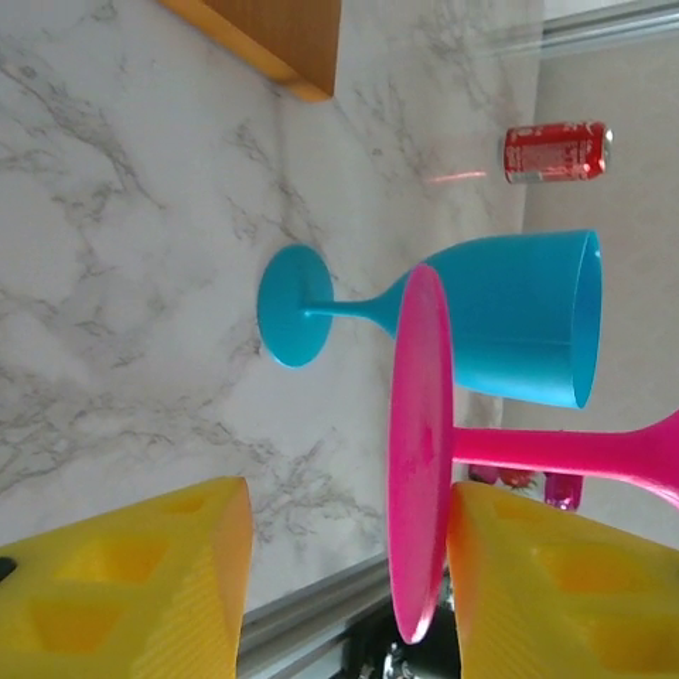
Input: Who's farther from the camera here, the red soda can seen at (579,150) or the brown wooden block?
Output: the red soda can
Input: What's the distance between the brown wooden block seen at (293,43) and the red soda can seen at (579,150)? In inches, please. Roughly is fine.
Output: 17 inches
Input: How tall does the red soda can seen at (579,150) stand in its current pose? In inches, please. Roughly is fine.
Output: 4 inches
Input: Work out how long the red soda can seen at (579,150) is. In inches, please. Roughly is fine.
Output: 4 inches
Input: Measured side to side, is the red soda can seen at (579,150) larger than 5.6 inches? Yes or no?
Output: no
